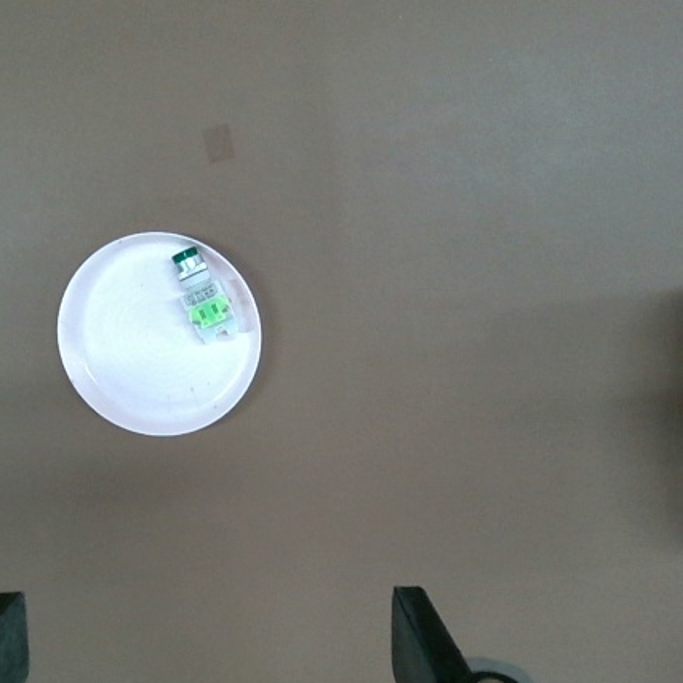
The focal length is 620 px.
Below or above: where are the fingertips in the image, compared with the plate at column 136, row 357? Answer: below
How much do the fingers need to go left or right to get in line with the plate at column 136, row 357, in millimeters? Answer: 98 left
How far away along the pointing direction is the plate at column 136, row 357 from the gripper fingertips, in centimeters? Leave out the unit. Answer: 42
